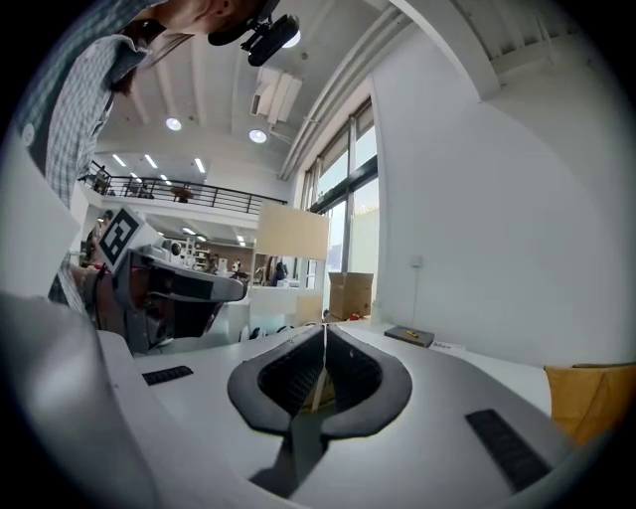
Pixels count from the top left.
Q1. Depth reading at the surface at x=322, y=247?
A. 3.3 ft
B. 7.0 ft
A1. B.

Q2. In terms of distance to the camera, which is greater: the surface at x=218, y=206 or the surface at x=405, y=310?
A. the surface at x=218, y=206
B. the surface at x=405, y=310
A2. A.

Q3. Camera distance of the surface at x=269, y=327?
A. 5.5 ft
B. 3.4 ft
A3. A.

